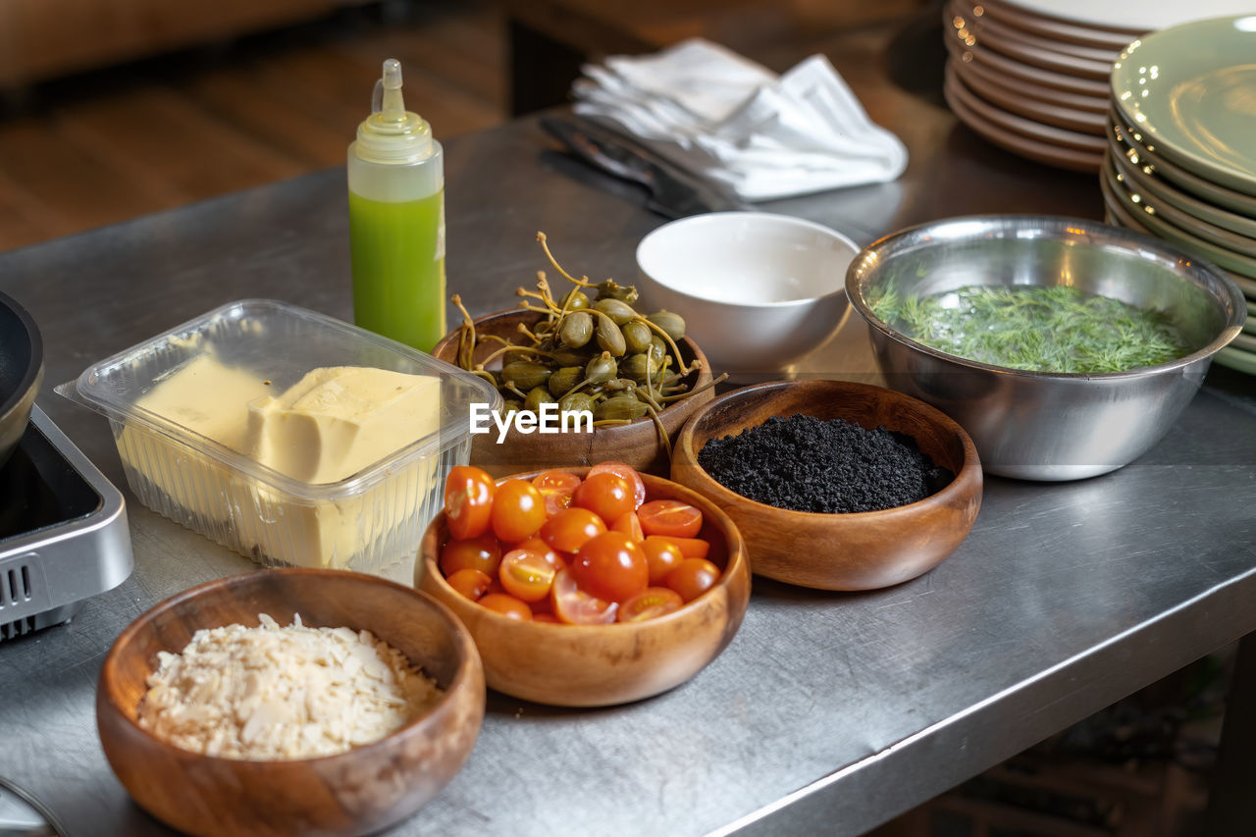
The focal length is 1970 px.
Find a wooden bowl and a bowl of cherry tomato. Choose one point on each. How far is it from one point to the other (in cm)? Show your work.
Wooden bowl: pixel (605, 645), depth ~ 75.5 cm
Bowl of cherry tomato: pixel (586, 581), depth ~ 78.0 cm
Offset in the image plane ~ 2.4 cm
Depth offset = 78.0 - 75.5 = 2.5 cm
Total distance = sqrt(offset in the image plane**2 + depth offset**2) = sqrt(2.4**2 + 2.5**2) = 3.5 cm
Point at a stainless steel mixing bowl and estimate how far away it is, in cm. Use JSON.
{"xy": [1046, 399], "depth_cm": 88.9}
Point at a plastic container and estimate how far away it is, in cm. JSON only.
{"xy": [256, 488], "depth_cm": 81.9}
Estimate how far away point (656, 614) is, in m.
0.769
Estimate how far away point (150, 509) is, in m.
0.896
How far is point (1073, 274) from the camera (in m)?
1.029
